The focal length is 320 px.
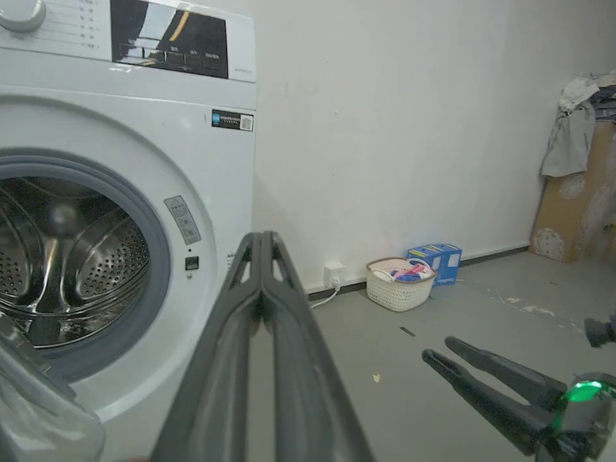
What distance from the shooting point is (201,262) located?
48.2cm

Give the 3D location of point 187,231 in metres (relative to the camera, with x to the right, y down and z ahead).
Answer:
(-0.183, 0.002, 0.458)

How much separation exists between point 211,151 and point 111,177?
0.444ft

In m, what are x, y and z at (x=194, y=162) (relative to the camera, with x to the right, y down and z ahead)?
(-0.156, -0.094, 0.415)

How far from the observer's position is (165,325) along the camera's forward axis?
47.9 cm

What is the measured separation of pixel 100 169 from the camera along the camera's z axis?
0.370 meters

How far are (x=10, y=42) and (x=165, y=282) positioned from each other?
1.127 ft

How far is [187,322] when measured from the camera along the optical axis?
0.496 m

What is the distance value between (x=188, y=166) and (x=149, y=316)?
24.2cm

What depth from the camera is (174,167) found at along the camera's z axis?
0.409 metres

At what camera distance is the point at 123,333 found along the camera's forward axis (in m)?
0.458

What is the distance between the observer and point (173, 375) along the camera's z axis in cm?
48.4

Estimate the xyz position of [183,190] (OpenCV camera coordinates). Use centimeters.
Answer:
(-17.9, -5.7, 43.4)

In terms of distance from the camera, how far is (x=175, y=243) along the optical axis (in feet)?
1.488

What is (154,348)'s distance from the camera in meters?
0.477
